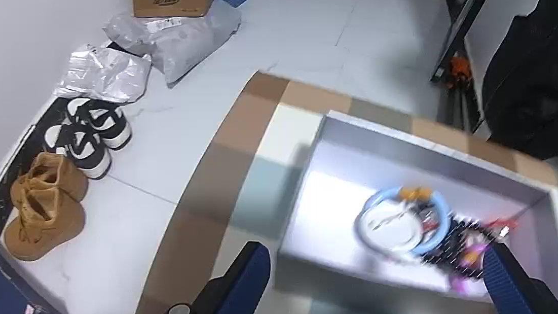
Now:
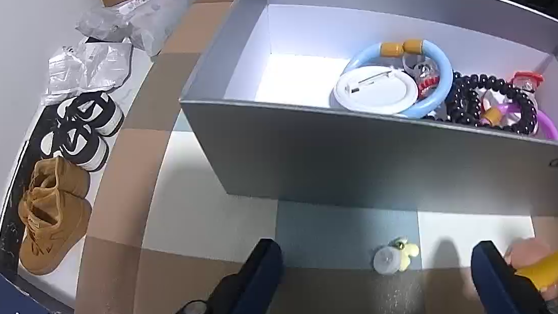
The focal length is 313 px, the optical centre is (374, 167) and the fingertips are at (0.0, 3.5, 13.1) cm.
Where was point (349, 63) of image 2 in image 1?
[373, 196]
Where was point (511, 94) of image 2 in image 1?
[489, 237]
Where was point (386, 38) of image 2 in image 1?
[405, 182]
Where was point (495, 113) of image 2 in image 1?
[474, 252]
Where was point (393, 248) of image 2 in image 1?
out of view
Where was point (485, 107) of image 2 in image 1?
[467, 245]
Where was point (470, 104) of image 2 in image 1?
[456, 244]
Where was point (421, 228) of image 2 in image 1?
out of view
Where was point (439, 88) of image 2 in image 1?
[438, 234]
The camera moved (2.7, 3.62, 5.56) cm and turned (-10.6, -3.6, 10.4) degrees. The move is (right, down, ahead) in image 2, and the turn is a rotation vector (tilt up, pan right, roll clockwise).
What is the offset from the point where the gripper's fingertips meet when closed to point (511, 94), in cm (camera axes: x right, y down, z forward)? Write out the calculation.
Match in image 1: (489, 237)
Lens distortion: too large to triangulate
Estimated depth ~ 16.0 cm
Right of the camera ~ 7.7 cm
Down from the camera ~ -4.1 cm
Offset = (right, down, depth) - fingertips = (7.7, -4.1, 16.0) - (0.0, 3.5, 13.1) = (7.7, -7.6, 2.9) cm
Would closing now pinch that exact spot? no
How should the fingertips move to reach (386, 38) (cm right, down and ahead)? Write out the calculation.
Match in image 1: (405, 182)
Lens distortion: too large to triangulate
Estimated depth ~ 16.6 cm
Right of the camera ~ 0.7 cm
Down from the camera ~ -7.3 cm
Offset = (right, down, depth) - fingertips = (0.7, -7.3, 16.6) - (0.0, 3.5, 13.1) = (0.7, -10.8, 3.5) cm
Would closing now pinch that exact spot? no
